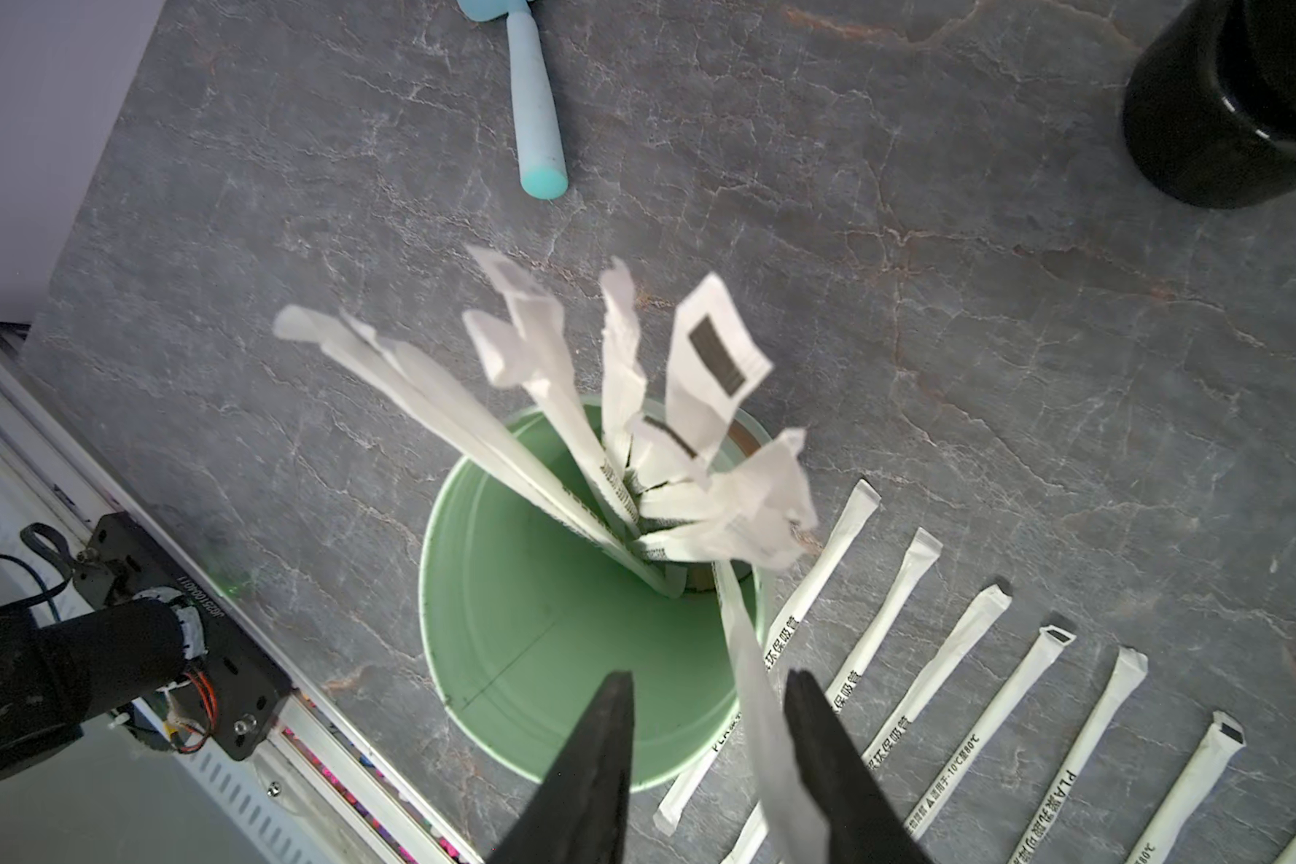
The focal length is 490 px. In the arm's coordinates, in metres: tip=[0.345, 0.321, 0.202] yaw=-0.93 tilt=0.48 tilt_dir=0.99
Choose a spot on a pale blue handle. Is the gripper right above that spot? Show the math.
Pale blue handle: pixel (536, 122)
Going straight down, the gripper lands at: (764, 516)
Gap right in the image ≈ -0.126 m
Gap up in the image ≈ 0.205 m
Image right, in the arm's axes = (cos(yaw), sin(yaw)) = (cos(-0.93), sin(-0.93)) = (0.598, -0.802)
Image up, in the arm's axes = (-sin(yaw), cos(yaw)) = (0.802, 0.598)
Move = gap right · image right + gap up · image up = -0.126 · (0.598, -0.802) + 0.205 · (0.802, 0.598) = (0.089, 0.224) m
Goal = tip + move = (0.345, 0.321) + (0.089, 0.224) = (0.434, 0.545) m
Length of the move = √(0.089² + 0.224²) = 0.241 m
Lined up (within 0.02 m)? 0.241 ≥ 0.02, so no
